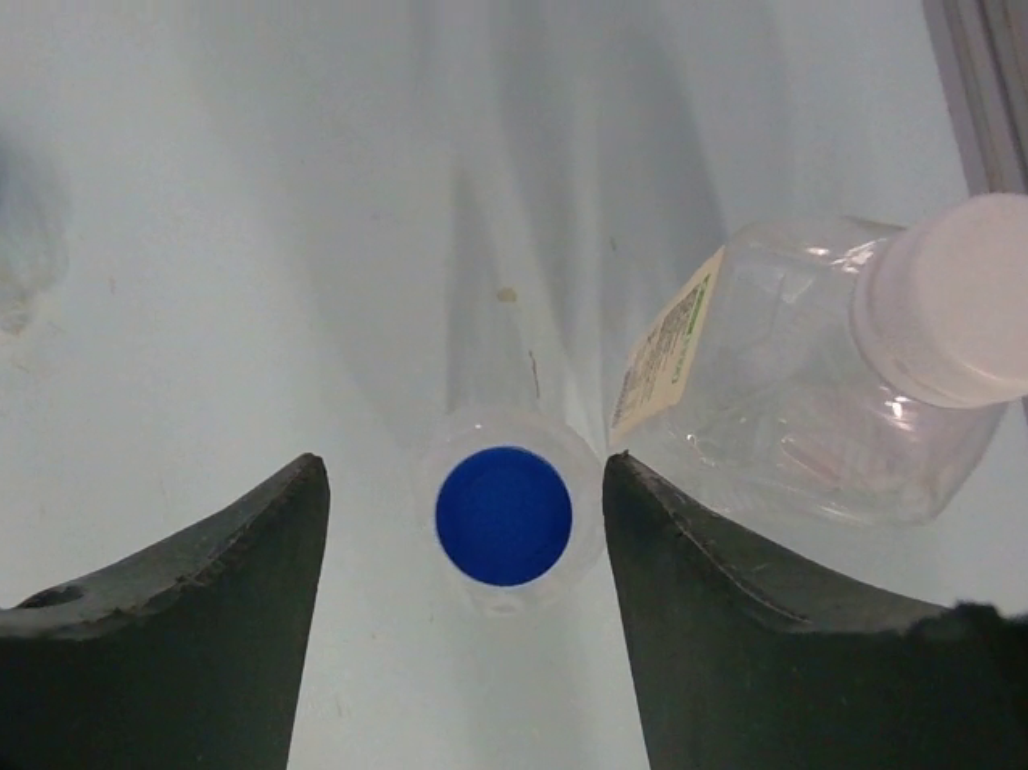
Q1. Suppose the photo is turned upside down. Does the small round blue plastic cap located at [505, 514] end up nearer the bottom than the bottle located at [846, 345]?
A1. no

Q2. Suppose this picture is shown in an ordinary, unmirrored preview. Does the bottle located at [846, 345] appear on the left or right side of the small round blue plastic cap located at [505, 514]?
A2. right

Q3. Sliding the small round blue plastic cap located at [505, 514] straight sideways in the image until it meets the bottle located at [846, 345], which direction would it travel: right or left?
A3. right

